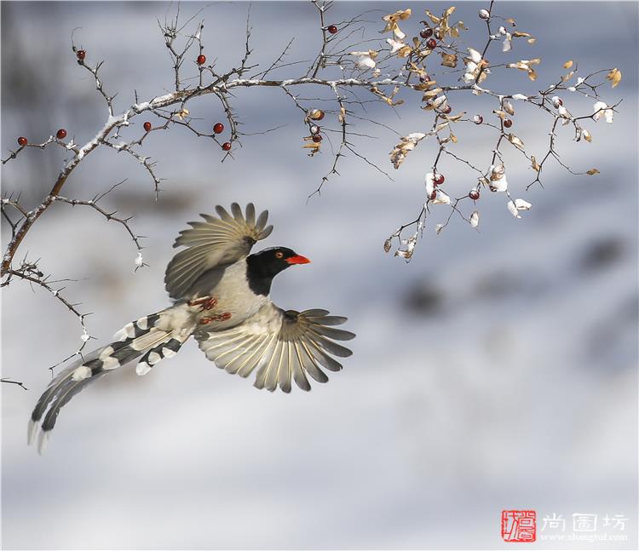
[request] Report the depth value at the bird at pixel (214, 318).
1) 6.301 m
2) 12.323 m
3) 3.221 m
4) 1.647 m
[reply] 4) 1.647 m
